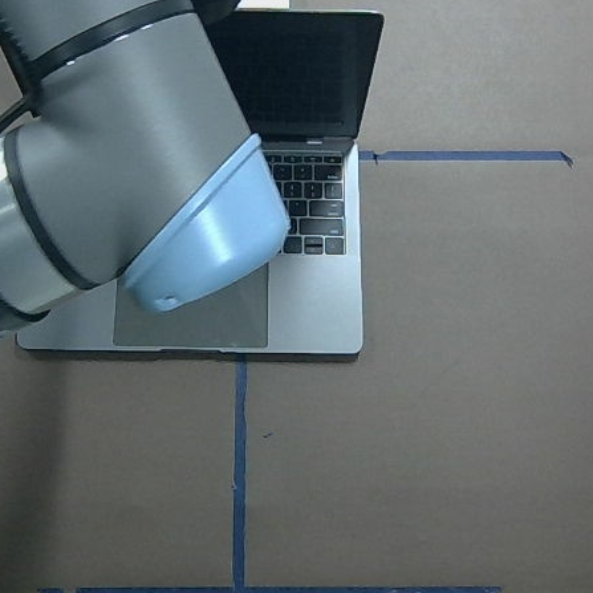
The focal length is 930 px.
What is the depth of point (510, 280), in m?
0.856
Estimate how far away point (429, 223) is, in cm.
87.7
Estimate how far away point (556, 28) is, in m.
0.948
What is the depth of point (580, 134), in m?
0.906
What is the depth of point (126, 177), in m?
0.359
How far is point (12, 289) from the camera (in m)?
0.375
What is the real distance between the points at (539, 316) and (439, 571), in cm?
24.5
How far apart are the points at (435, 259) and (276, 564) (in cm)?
30.9
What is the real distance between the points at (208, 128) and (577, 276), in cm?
59.1
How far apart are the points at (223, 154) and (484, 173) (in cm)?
58.0
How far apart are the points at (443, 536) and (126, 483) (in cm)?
27.0
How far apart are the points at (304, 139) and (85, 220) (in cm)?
54.7
